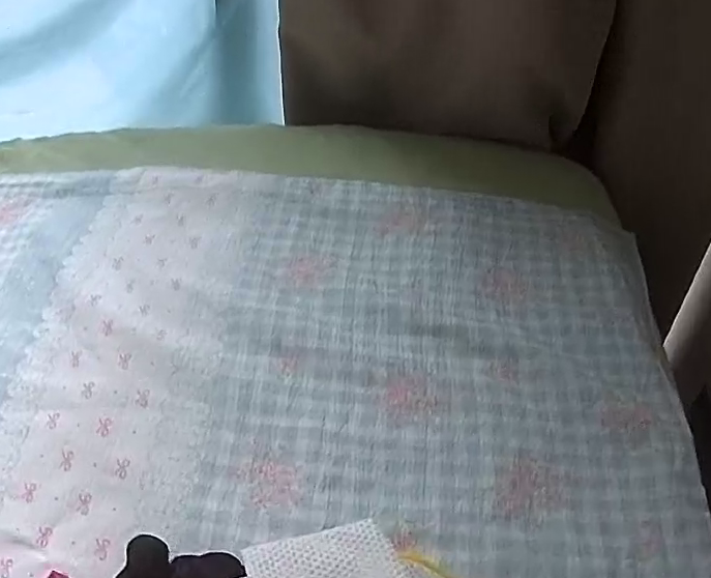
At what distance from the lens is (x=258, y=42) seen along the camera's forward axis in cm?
92.7

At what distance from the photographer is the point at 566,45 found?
63.5 centimetres

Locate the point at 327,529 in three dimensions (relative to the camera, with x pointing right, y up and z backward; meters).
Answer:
(-0.018, -0.146, -0.369)

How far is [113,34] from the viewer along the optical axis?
0.916 m

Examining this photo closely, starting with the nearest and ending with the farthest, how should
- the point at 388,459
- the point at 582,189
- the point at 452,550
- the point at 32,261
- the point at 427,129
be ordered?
1. the point at 452,550
2. the point at 388,459
3. the point at 32,261
4. the point at 582,189
5. the point at 427,129

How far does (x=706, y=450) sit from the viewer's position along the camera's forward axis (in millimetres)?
669

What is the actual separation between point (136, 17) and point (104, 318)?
23.86 inches

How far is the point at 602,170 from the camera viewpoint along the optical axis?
2.428 feet

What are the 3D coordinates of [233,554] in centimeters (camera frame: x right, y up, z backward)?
(-7.8, -16.4, -36.8)

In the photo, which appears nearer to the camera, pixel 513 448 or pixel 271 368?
pixel 513 448

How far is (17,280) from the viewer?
0.567 m

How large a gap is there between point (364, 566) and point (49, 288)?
401mm

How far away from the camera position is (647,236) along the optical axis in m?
0.758

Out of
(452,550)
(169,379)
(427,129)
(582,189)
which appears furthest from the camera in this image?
(427,129)

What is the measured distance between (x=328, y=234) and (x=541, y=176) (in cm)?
26.9

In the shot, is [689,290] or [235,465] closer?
[235,465]

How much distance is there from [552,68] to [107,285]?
513mm

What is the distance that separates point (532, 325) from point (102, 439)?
35.1cm

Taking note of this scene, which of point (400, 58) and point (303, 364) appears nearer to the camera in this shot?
point (303, 364)

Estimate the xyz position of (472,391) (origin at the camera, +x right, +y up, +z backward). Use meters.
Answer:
(0.086, -0.074, -0.460)

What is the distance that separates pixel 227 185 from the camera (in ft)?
2.144

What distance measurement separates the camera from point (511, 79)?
2.236 feet

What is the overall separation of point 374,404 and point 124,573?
21.3 centimetres
